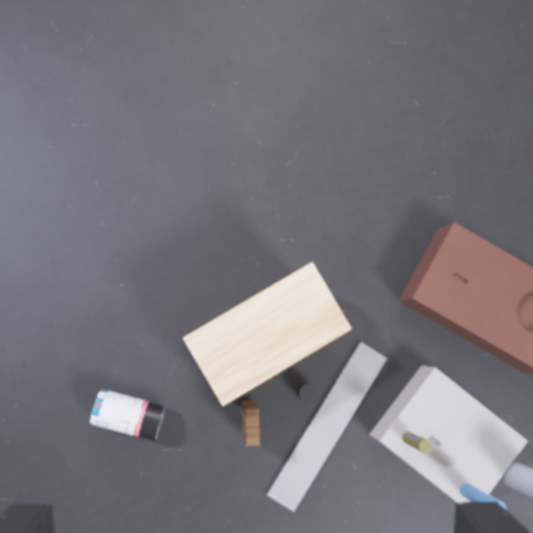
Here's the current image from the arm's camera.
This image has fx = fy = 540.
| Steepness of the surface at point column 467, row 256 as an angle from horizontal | 0° |
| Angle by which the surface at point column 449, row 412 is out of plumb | 90° |
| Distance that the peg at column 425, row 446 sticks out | 42 mm |
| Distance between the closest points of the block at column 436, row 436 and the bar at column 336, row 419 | 25 mm |
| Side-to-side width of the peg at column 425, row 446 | 12 mm |
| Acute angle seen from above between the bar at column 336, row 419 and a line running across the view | 58° |
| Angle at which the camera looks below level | 80° |
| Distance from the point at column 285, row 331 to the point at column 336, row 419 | 134 mm |
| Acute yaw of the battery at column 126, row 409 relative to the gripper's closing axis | 16° |
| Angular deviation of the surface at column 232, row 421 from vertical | 90° |
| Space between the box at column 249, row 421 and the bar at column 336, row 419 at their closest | 41 mm |
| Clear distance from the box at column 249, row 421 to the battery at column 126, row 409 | 73 mm |
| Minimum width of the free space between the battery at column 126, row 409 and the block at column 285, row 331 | 50 mm |
